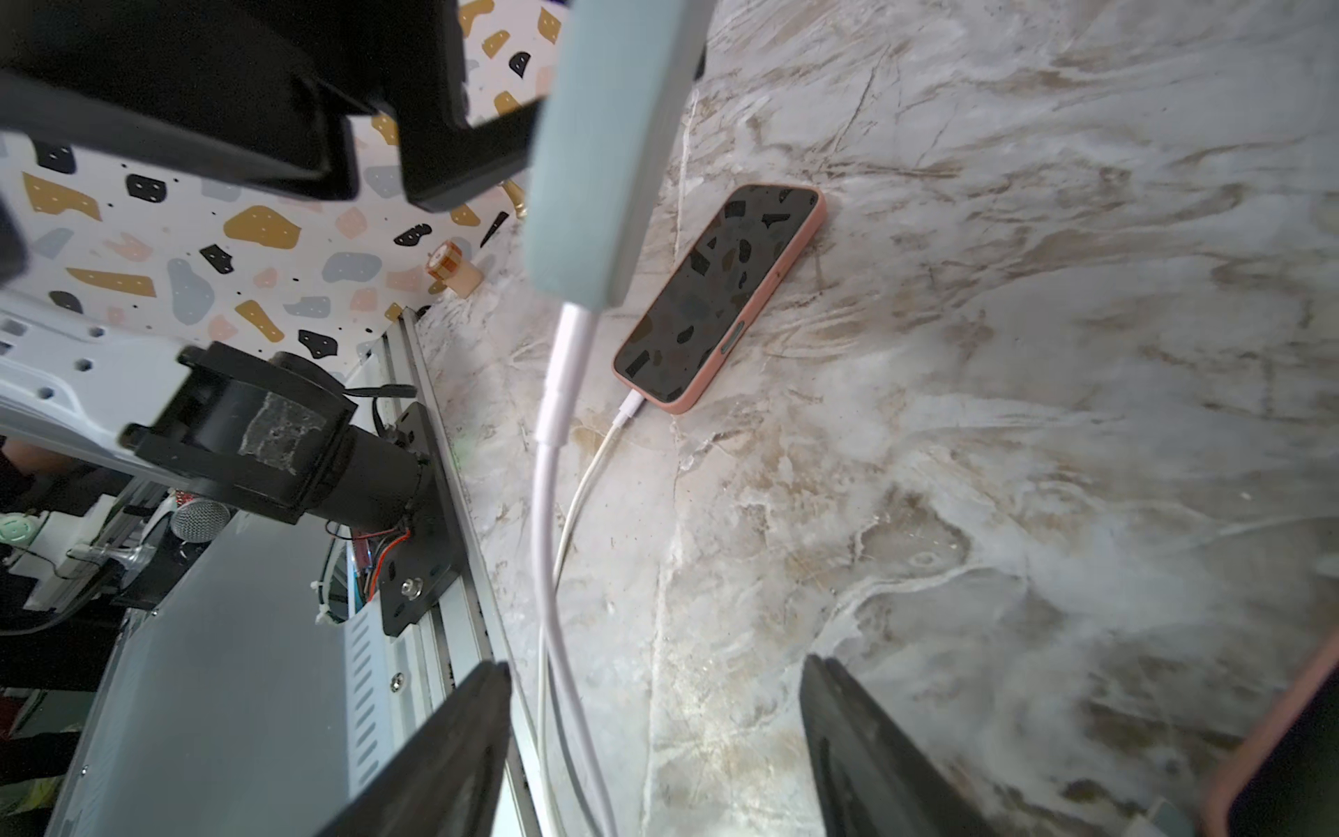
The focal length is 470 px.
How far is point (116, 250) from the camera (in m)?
0.449
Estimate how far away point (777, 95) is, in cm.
35.6
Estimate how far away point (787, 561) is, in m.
0.195
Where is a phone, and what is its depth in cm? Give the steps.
Position in the image: (722, 283)
Opposite edges: (643, 395), (792, 186)
Apparent span = sqrt((792 - 643)**2 + (395 - 186)**2) = 257 px
Actual span ~ 14.7 cm
Distance = focal length * actual span / apparent span = 470 * 14.7 / 257 = 26.9 cm
